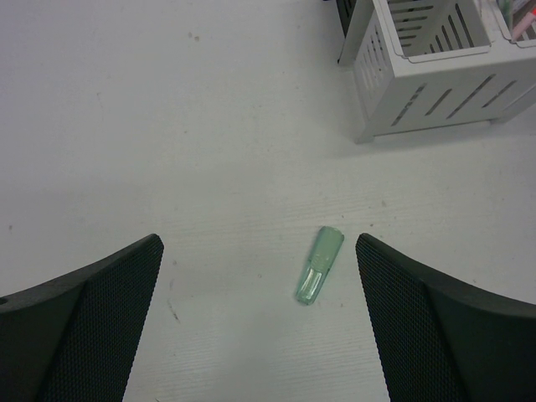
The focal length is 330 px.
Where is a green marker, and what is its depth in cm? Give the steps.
Position in the image: (330, 239)
Endpoints: (302, 302), (334, 227)
Size in pixels = √((334 − 302)² + (302 − 227)²) = 82 px
Physical size ≈ 8.5 cm
Depth = focal length × physical size / size in pixels = 330 × 8.5 / 82 = 34.2 cm
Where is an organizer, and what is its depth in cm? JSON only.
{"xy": [438, 63], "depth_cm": 26.1}
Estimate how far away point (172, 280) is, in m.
0.348
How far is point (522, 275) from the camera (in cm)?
34.7
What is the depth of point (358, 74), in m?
0.372
